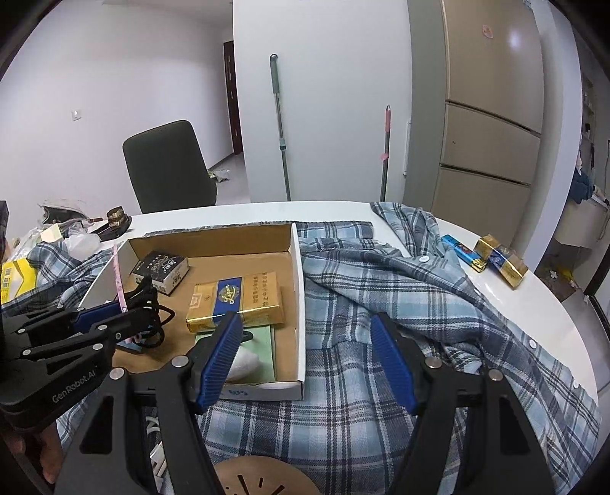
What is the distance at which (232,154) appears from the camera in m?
3.798

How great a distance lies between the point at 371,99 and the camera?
1003 mm

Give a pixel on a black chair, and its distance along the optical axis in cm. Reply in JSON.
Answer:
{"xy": [167, 167], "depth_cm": 87.8}

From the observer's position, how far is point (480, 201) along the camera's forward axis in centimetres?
75.3

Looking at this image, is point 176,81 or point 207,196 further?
point 176,81

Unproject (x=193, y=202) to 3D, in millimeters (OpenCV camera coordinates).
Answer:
(-557, -259, 1069)

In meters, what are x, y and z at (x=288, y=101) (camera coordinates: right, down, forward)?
(-0.085, -0.827, 1.069)

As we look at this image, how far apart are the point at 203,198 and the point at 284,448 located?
1.192 meters

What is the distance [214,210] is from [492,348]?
45.0 cm

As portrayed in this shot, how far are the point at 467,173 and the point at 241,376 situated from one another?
0.966 meters

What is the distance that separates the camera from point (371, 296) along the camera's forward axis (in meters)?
0.202

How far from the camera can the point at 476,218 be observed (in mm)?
804

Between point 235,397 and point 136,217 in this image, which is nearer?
point 235,397

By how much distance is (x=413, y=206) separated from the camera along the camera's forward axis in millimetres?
1106

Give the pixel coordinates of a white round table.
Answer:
[564, 316]

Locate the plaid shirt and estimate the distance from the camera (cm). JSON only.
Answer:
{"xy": [400, 297], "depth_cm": 18.9}

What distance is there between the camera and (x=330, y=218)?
368 mm

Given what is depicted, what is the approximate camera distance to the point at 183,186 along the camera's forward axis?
0.979 m

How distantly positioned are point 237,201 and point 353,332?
2.393 m

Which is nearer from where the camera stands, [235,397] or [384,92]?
[235,397]
